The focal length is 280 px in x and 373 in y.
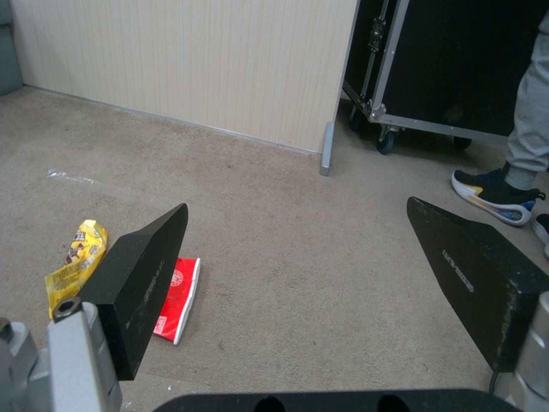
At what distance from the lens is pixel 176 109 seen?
110.9 cm

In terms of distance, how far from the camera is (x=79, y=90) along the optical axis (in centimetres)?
110.1

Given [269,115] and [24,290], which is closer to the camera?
[24,290]

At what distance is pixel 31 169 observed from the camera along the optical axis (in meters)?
0.777

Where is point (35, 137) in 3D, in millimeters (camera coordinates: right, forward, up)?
(-763, 876, 165)

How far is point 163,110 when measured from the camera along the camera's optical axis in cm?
111.3

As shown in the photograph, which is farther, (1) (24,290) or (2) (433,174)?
(2) (433,174)

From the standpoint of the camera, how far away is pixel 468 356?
2.025ft

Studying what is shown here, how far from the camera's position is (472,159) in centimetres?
143.0

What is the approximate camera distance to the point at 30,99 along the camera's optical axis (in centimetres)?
102.4

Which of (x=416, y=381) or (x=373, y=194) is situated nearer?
(x=416, y=381)

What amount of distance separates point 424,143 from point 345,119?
1.372 ft

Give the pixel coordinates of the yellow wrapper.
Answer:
(78, 258)

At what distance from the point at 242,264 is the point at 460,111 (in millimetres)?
1097

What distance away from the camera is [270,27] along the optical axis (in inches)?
36.65

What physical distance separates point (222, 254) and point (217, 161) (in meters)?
0.361

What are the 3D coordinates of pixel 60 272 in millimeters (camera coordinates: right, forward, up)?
(-397, 511, -91)

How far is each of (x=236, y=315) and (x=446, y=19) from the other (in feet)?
3.607
